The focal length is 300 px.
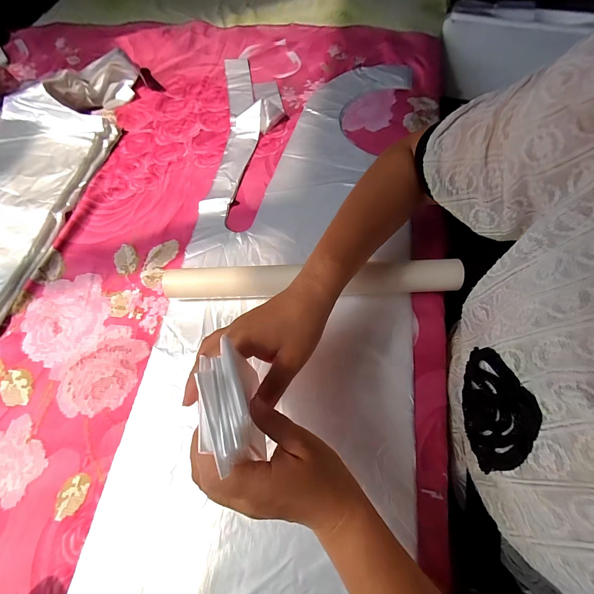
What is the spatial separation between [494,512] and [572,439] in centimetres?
11.2

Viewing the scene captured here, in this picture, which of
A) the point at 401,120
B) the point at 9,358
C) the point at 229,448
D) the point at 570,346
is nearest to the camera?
the point at 229,448

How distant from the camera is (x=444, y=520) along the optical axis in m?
0.294

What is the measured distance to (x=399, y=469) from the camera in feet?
1.004

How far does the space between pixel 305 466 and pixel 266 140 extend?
0.493m

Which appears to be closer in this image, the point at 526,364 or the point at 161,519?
the point at 526,364

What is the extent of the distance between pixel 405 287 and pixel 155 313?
1.042 ft

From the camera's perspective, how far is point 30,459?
32.6 centimetres

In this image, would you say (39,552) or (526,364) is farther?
(39,552)

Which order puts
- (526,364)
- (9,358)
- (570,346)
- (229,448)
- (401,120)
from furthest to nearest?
(401,120)
(9,358)
(526,364)
(570,346)
(229,448)

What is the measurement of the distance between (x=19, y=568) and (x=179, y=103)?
0.679m

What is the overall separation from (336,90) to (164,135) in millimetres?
316

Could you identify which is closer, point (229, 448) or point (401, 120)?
point (229, 448)

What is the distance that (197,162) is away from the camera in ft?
1.655

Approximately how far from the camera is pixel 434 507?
0.979ft

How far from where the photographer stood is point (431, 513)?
0.973 ft

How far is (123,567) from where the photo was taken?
286mm

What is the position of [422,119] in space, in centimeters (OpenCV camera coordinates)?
(21.7, -30.7, 52.5)

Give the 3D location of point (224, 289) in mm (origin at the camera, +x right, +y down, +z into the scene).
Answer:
(-90, -10, 374)

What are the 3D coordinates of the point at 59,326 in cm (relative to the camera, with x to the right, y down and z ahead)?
(-30.8, 3.8, 39.2)

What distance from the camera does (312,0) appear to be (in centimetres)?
66.0

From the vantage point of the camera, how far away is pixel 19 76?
2.008ft

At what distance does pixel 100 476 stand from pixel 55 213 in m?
0.374
